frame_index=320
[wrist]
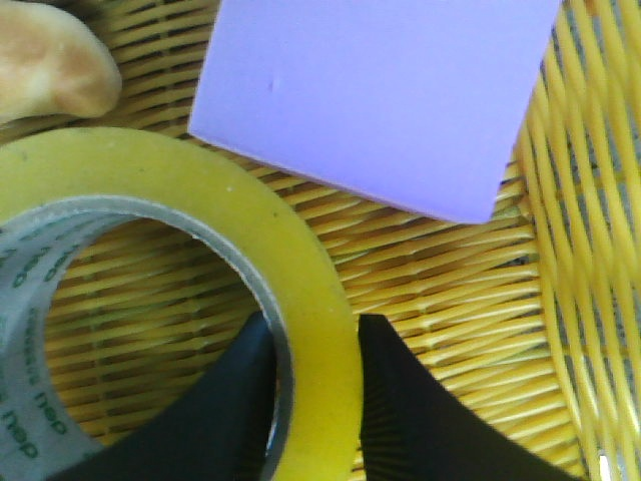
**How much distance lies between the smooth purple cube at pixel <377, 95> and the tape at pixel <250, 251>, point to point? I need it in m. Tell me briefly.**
Around 0.039 metres, point to point.

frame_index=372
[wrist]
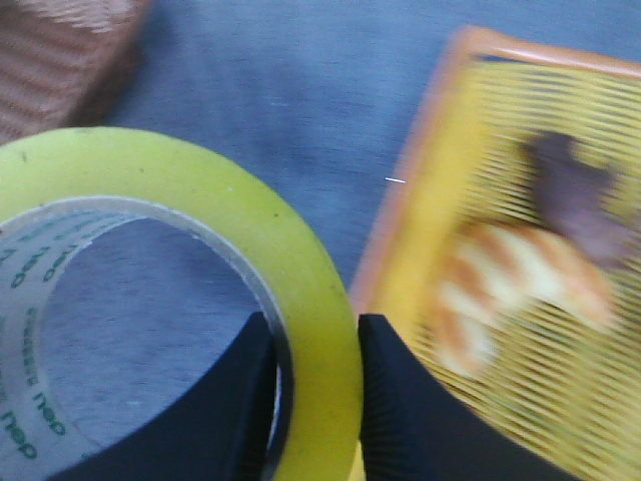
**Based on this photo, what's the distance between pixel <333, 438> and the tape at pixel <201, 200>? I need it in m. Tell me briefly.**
roughly 0.051 metres

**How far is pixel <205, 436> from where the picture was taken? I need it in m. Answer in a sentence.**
It's about 0.065 metres away.

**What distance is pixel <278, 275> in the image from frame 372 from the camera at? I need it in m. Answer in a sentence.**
That's 0.096 metres.

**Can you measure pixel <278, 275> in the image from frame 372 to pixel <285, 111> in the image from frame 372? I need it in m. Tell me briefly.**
About 0.312 metres apart.

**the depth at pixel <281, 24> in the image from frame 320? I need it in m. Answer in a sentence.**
Pixel <281, 24> in the image from frame 320 sits about 0.094 metres away.

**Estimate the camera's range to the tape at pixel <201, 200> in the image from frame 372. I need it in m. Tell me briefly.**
Somewhere near 0.094 metres.

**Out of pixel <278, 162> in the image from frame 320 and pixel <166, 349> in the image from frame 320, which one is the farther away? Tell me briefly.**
pixel <166, 349> in the image from frame 320

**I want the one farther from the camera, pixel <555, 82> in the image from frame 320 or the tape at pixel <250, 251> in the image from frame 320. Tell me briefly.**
Pixel <555, 82> in the image from frame 320, I'd say.

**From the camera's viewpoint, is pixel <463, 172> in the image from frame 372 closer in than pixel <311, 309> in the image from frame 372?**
no

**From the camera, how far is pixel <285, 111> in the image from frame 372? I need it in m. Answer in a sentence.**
It's roughly 0.390 metres from the lens.

